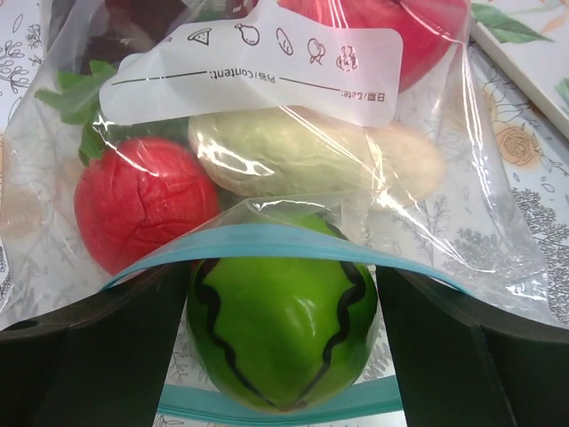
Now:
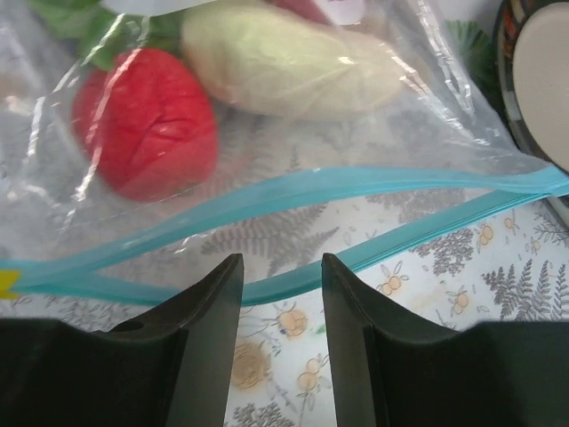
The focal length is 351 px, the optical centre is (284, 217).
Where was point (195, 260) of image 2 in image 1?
hidden
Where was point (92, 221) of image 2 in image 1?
hidden
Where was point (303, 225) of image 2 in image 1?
hidden
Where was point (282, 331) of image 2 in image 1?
out of view
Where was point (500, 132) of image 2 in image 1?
out of view
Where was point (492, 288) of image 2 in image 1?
out of view
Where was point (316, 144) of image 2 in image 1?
[395, 231]
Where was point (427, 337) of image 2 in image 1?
on the gripper
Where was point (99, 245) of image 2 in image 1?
hidden
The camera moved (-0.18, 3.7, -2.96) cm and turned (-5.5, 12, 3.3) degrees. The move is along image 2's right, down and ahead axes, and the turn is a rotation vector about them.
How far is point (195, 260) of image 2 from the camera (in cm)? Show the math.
In image 1: hidden, so can't triangulate
Depth by eye ≈ 21.6 cm
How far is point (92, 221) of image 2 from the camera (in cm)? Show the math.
In image 1: hidden, so can't triangulate
Depth by eye ≈ 20.3 cm
